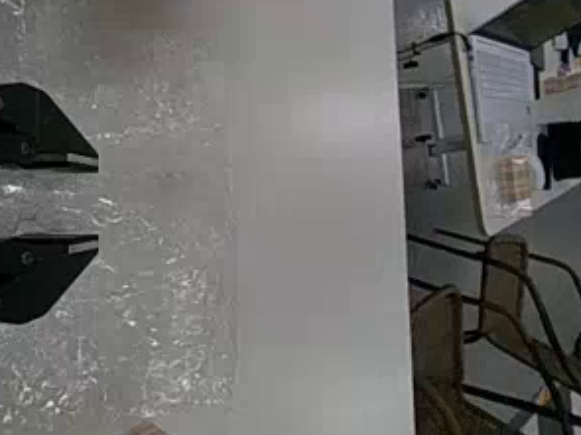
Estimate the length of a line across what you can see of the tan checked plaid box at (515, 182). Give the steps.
Physical span: about 10.1 cm
Edge pixels: (515, 158), (515, 201)
Span in pixels = 201 - 158 = 43 px
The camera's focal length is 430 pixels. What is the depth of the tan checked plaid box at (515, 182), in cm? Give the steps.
Distance from the camera = focal length * physical span / span in pixels = 430 * 10.1 / 43 = 101.0 cm
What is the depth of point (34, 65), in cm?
25.3
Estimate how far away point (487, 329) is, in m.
1.585
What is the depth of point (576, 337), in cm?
398.0
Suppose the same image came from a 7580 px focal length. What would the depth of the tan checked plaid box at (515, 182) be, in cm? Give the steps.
Distance from the camera = focal length * physical span / span in pixels = 7580 * 10.1 / 43 = 1780.4 cm
